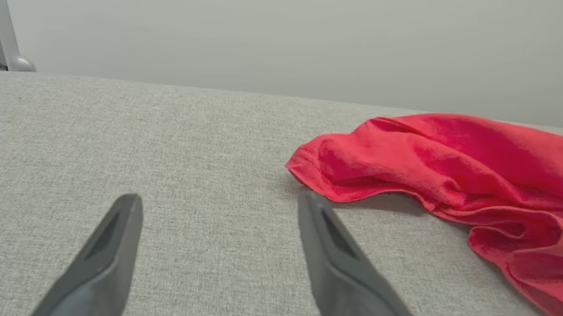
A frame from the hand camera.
What's the range from the camera to the point at [346, 185]?
[A] 58 centimeters [B] 126 centimeters [C] 273 centimeters [D] 27 centimeters
Answer: D
How far away does the point at [52, 254] sit from the point where this was shot?
[A] 19 centimeters [B] 11 centimeters
Answer: A
How far away does the point at [408, 226] sit from the point where this was shot?
[A] 48 centimeters [B] 26 centimeters
Answer: B
How much farther into the scene does the point at [458, 80] lie than the point at [92, 93]?
[A] 30 centimeters [B] 8 centimeters [C] 15 centimeters
Answer: A
Next, the distance between the point at [52, 254] and the point at [51, 240]. (Unit: centimeters) No need to be exact.
Answer: 1 centimeter
For this image, determine the depth of the point at [179, 261].
[A] 100 centimeters [B] 21 centimeters [C] 45 centimeters [D] 9 centimeters
Answer: B
Could you estimate how far the point at [51, 240] is from the camera?
[A] 20 centimeters [B] 12 centimeters
Answer: A
